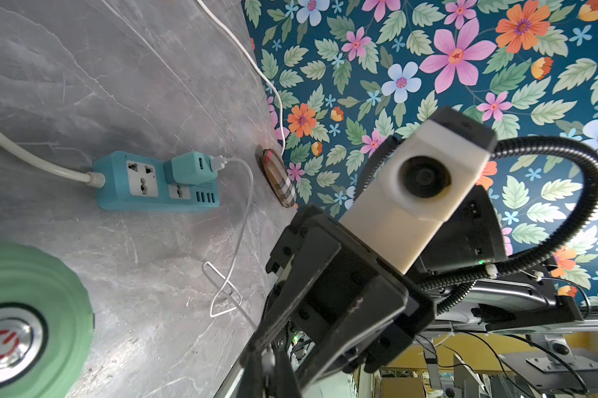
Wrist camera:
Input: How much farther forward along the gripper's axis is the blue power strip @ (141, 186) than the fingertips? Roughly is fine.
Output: 0.19 m
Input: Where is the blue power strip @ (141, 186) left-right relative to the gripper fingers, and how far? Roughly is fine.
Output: 0.14 m to the left
